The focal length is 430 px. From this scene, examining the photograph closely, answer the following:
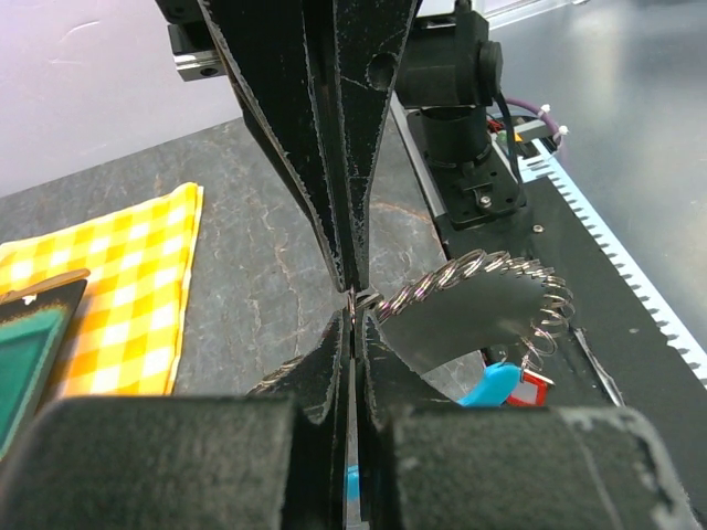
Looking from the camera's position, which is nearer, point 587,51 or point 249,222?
point 249,222

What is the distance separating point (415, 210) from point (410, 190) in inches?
1.22

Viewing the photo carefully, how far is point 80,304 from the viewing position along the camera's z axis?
458 mm

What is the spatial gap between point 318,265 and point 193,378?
14.8 cm

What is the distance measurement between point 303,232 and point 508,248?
20.3cm

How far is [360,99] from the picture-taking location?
11.0 centimetres

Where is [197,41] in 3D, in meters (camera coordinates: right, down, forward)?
(-0.055, -0.076, 0.146)

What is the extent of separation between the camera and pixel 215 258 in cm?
45.6

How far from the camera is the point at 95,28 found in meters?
0.574

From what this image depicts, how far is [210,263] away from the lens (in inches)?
17.90

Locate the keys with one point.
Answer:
[533, 389]

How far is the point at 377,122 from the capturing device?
0.116 meters

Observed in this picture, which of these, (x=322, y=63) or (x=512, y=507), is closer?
(x=512, y=507)

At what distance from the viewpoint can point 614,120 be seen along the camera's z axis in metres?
0.433

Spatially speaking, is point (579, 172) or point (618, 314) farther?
point (579, 172)

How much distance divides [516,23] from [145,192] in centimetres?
56.6

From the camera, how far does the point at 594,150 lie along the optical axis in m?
0.414

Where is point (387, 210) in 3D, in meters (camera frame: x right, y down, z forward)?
(0.027, -0.056, 0.437)
